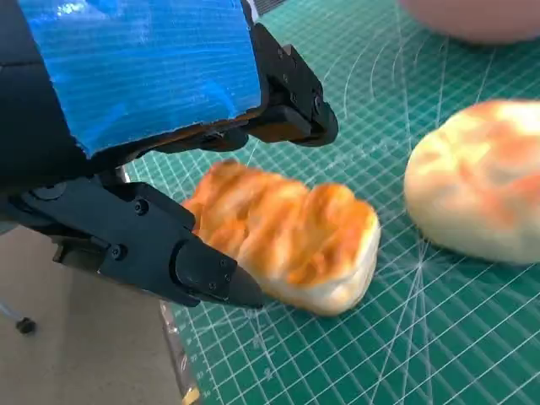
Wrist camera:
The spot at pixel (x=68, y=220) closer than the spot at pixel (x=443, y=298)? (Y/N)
Y
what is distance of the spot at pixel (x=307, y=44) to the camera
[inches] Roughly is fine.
13 inches
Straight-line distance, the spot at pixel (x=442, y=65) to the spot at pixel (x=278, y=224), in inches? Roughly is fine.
7 inches
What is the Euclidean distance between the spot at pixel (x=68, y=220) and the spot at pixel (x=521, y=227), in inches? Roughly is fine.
6 inches
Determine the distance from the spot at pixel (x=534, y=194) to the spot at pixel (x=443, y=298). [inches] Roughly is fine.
2 inches
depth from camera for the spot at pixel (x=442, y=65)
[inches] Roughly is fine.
10 inches
